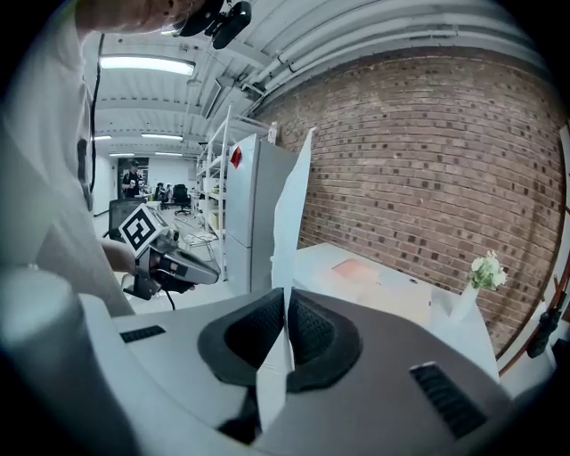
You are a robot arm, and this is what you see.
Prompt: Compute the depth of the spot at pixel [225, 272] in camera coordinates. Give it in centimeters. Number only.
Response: 155.1

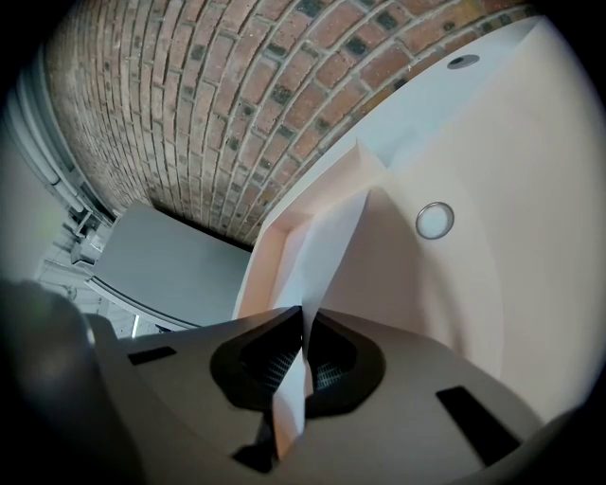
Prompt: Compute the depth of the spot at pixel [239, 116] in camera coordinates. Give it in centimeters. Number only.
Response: 28.7

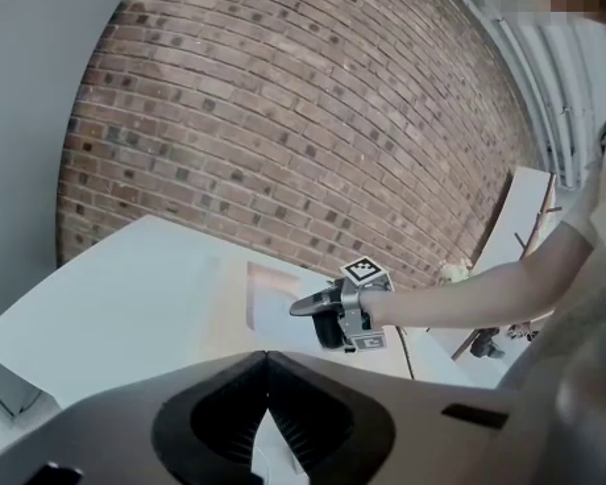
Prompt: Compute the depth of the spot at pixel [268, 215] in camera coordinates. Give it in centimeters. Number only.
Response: 71.0

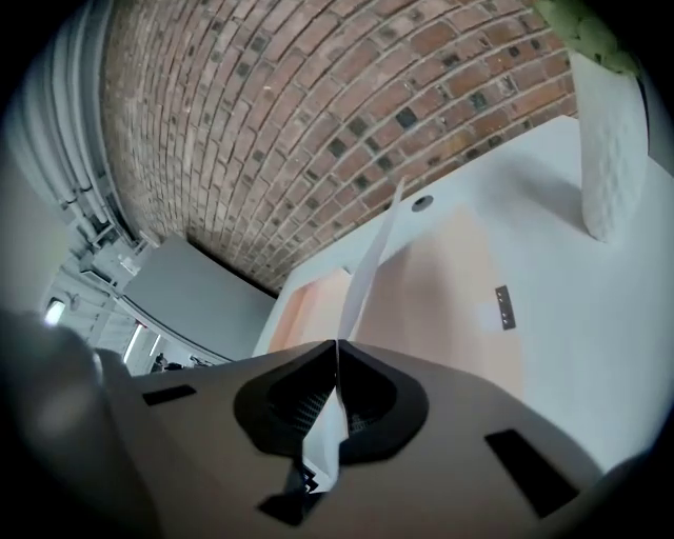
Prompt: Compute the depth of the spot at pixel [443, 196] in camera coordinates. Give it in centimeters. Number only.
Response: 30.7

